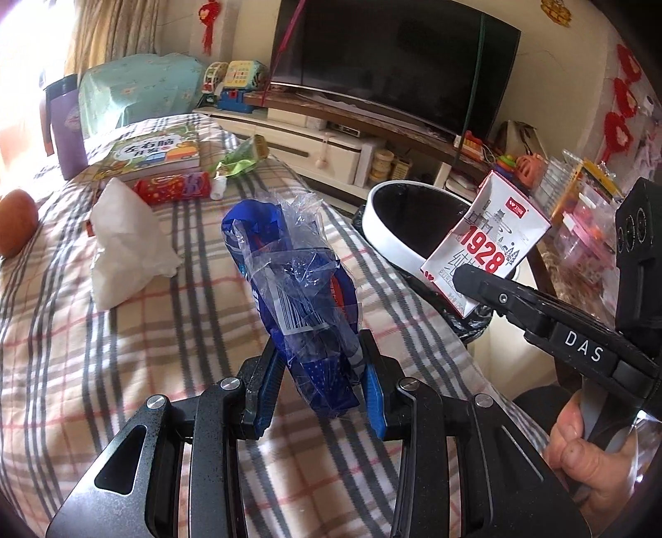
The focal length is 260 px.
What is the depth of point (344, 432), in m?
0.129
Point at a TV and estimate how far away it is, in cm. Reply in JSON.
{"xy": [366, 56], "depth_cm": 90.1}
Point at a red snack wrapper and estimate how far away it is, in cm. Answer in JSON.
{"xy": [155, 191], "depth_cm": 23.0}
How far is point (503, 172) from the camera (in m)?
0.797
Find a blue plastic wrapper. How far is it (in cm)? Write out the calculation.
Position in the image: (304, 294)
Opposite edges: (262, 320), (352, 282)
Size in the image = √((352 − 262)² + (320 − 282)²) = 98 px
True size ≈ 3.8 cm
Depth = focal length × true size ÷ size in the image = 260 × 3.8 ÷ 98 = 10.1 cm
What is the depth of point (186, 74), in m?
1.127
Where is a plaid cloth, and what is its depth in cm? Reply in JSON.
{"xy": [290, 488], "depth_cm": 9.8}
